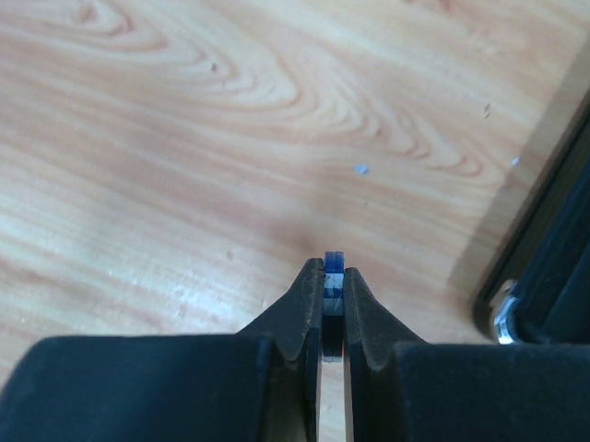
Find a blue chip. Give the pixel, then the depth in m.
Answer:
[334, 261], 0.138 m

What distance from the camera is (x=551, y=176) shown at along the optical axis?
0.186 meters

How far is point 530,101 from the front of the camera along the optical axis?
20.1cm

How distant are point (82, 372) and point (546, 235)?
18.2 centimetres

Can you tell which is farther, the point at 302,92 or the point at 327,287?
the point at 302,92

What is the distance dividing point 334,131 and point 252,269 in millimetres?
79

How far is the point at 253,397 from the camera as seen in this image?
34mm

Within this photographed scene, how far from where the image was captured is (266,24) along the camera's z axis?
199mm

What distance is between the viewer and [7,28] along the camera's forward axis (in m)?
0.196

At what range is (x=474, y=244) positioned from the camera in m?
0.196

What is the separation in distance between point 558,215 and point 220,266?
0.508ft

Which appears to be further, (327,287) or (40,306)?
(40,306)

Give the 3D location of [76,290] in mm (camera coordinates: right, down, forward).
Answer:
(-99, 32, 190)

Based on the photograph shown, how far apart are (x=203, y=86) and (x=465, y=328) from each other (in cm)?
17.7

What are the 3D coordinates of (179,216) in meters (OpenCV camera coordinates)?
(-0.054, -0.002, 0.193)

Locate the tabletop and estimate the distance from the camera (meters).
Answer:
(170, 138), 0.195 meters

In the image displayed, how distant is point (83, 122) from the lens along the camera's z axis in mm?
195

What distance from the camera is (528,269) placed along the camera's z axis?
0.161 meters
